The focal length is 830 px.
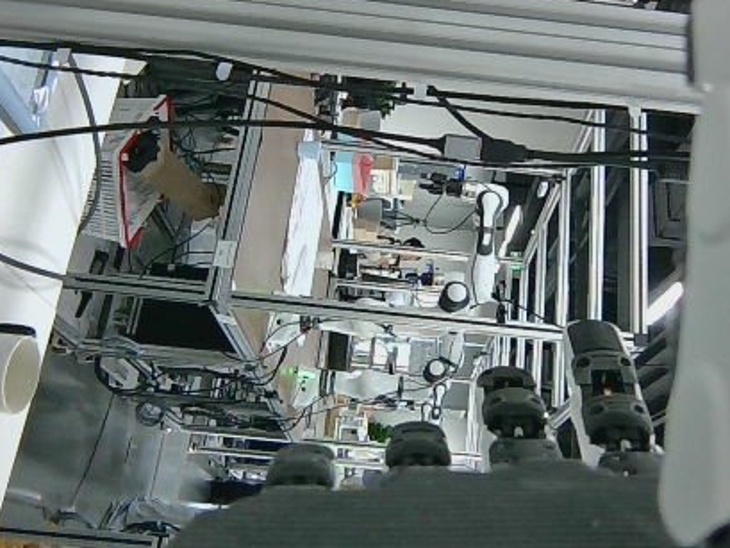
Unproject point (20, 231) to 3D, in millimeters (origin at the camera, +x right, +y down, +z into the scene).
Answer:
(-433, -55, 1086)

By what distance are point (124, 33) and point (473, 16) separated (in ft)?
0.742

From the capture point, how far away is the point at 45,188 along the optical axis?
1139 mm

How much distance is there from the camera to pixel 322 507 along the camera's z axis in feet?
0.356

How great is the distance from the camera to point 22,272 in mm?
1103

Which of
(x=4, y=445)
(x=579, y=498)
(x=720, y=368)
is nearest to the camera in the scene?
(x=720, y=368)

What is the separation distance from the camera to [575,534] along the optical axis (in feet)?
0.328

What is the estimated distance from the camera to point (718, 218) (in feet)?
0.295

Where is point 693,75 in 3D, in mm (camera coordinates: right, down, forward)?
(46, -28, 113)

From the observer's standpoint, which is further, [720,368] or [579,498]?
[579,498]

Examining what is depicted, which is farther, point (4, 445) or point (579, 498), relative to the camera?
point (4, 445)

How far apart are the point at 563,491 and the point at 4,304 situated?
106.4cm

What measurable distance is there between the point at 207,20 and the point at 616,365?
15.71 inches

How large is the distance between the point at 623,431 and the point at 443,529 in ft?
0.375

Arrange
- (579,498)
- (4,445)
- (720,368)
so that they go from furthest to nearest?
(4,445)
(579,498)
(720,368)

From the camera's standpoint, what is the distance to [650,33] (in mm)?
529

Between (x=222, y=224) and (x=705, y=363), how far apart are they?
2.302 meters

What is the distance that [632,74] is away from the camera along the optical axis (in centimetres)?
52.4

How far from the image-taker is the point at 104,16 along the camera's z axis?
21.32 inches

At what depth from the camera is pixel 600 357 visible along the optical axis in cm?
24.9

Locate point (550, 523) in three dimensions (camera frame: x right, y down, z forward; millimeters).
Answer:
(23, 31, 103)

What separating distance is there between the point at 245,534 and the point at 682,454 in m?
0.053
